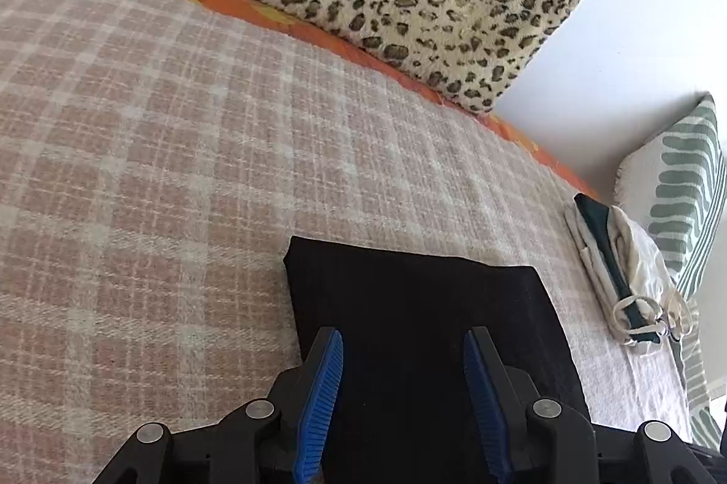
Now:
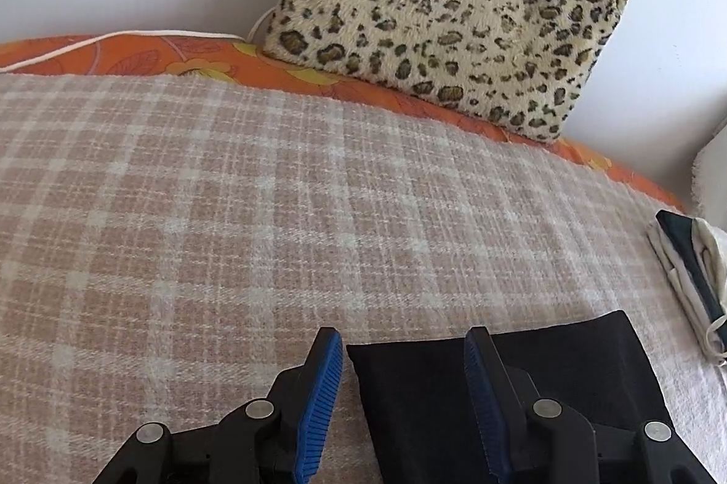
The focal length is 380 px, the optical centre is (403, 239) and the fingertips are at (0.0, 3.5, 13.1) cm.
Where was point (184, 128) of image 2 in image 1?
[152, 34]
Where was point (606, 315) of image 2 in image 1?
[516, 267]
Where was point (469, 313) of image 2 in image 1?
[388, 234]
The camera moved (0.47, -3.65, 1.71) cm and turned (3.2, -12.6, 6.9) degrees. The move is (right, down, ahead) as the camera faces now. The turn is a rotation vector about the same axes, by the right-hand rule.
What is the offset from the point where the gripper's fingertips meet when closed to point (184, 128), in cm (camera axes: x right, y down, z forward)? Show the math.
Same point in image 1: (152, 34)
Lens distortion: too large to triangulate
Depth ≈ 21.6 cm
Right of the camera ≈ -14.7 cm
Down from the camera ≈ -7.4 cm
From the fingertips = (right, down, depth) - fingertips = (-14.7, -7.4, 21.6) - (0.0, 3.5, 13.1) = (-14.7, -10.9, 8.5) cm
Between the fingers? no
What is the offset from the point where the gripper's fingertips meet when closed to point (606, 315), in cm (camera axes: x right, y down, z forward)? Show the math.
Same point in image 1: (516, 267)
Lens distortion: too large to triangulate
Depth ≈ 25.7 cm
Right of the camera ≈ 15.5 cm
Down from the camera ≈ 5.9 cm
From the fingertips = (right, down, depth) - fingertips = (15.5, 5.9, 25.7) - (0.0, 3.5, 13.1) = (15.5, 2.4, 12.6) cm
Between the fingers? no
